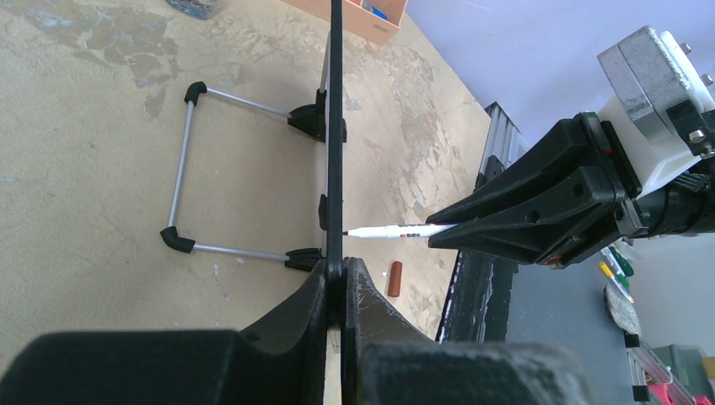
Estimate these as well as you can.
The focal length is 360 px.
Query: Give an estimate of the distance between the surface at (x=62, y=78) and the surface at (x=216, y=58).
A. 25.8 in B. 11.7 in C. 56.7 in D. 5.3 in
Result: D
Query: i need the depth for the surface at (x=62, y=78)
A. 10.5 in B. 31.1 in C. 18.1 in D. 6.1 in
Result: A
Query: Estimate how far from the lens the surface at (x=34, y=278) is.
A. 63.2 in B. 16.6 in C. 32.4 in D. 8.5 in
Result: D
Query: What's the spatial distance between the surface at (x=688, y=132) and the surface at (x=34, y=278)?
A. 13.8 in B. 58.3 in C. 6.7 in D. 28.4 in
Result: A
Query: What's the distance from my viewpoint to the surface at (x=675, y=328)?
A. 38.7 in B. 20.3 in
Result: A
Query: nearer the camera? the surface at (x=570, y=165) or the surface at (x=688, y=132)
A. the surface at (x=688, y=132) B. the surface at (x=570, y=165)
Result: A
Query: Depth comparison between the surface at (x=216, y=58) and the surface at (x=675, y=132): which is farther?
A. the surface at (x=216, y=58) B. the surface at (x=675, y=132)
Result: A
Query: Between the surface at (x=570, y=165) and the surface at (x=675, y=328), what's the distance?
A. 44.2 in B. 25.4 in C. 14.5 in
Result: A
